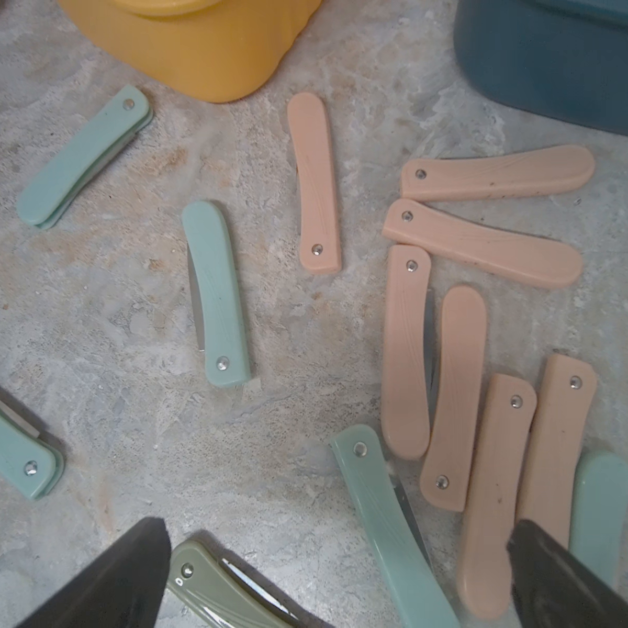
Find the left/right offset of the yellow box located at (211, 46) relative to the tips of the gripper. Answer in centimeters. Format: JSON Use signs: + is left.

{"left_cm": 6.3}

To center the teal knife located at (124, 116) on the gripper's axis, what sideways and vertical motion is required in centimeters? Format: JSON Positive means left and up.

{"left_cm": 13.0, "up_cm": 10.1}

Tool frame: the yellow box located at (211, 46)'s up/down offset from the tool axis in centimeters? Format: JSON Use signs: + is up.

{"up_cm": 12.7}

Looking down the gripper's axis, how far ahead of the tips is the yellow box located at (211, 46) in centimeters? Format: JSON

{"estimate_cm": 15.0}

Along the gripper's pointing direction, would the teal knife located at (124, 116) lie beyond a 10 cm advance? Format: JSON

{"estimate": true}

